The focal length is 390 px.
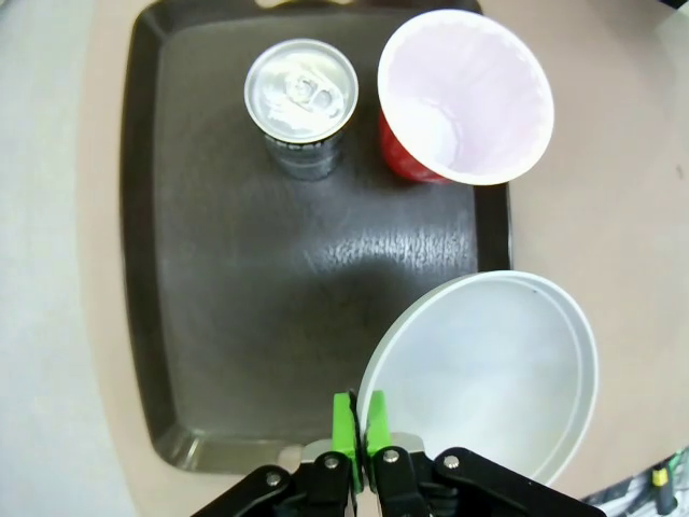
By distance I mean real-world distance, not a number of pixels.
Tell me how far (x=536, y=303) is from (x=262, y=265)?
0.670ft

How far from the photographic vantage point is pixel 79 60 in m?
0.26

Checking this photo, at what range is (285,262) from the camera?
295mm

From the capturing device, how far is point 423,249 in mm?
308

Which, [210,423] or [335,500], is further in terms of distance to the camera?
[210,423]

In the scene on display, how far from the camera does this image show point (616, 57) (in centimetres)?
32.3

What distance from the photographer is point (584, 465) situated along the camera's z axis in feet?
1.07

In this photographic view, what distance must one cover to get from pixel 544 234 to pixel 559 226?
0.02 metres

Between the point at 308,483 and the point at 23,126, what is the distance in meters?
0.37

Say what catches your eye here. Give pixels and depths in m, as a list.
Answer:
- held bowl (484, 372): 0.147 m
- desk (603, 215): 0.324 m

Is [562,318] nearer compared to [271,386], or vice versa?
[562,318]

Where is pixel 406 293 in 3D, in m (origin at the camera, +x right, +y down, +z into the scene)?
(0.056, 0.021, 0.309)

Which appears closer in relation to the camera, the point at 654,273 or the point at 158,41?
the point at 158,41

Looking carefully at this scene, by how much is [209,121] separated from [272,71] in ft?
0.39

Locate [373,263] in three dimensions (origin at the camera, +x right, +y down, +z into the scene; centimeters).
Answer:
(2.9, -0.3, 30.4)

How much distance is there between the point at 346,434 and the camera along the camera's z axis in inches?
4.37

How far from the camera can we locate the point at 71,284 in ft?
0.89

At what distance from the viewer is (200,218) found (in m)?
0.28
